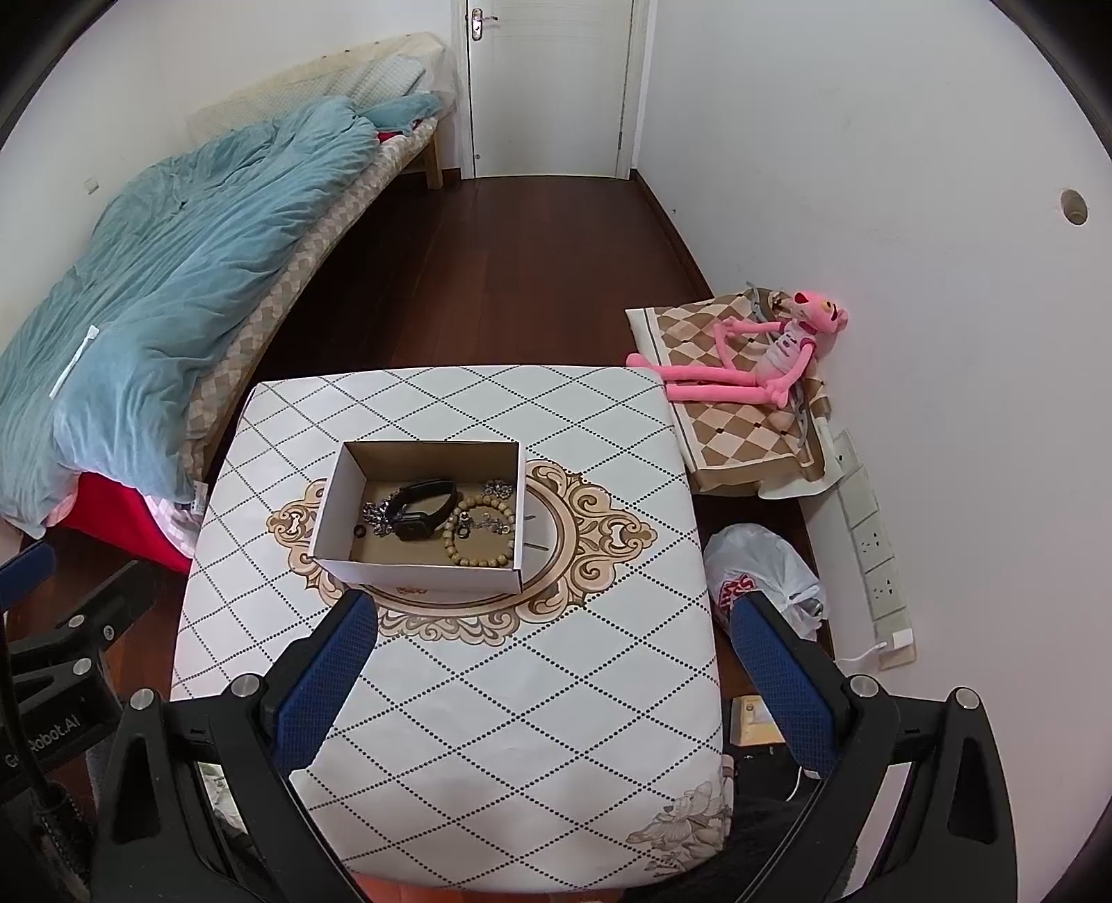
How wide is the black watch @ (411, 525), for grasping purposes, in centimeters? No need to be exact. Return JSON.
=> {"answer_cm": 7}
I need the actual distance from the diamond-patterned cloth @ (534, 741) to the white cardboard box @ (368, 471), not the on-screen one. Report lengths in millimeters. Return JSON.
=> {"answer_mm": 305}
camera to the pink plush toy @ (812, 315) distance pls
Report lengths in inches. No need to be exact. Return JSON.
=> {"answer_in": 25}
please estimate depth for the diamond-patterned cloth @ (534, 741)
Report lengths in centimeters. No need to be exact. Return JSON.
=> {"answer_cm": 31}
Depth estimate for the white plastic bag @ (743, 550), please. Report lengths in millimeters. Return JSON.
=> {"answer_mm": 757}
